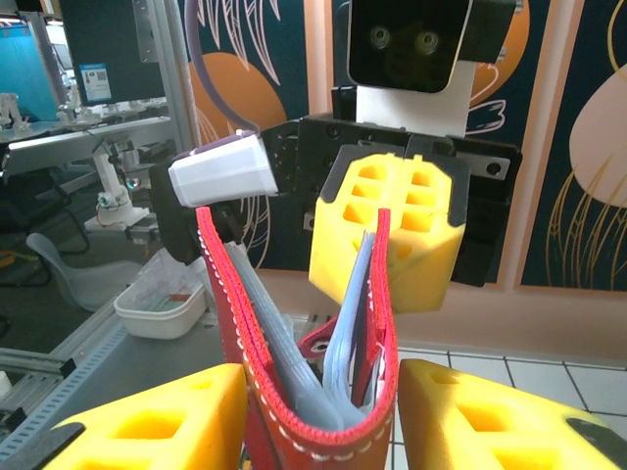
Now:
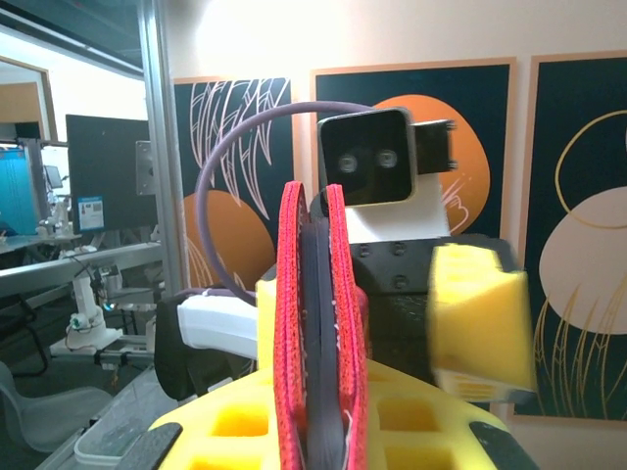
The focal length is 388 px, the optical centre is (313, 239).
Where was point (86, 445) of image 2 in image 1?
[124, 302]
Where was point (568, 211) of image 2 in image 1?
[616, 70]
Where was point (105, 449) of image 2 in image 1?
[141, 306]
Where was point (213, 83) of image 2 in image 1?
out of view
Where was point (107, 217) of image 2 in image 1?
[113, 88]
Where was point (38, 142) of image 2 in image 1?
[41, 16]
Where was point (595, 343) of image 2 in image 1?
[616, 217]
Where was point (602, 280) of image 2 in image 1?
out of view
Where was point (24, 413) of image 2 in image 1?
[72, 281]
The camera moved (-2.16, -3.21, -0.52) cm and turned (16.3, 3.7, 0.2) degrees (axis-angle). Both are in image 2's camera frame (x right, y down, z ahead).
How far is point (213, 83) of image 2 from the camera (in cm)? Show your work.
Same point in image 1: out of view, so can't triangulate
Depth by eye: about 66.8 cm
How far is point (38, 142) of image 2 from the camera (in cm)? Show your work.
Same point in image 1: (41, 16)
Lens distortion: small
With the camera's turn undone = (41, 16) rotated by (-16.3, -3.7, -0.2) degrees = (35, 140)
Disparity in x = 35 - 38 = -3 px, too small to triangulate
Depth by eye: about 359.4 cm
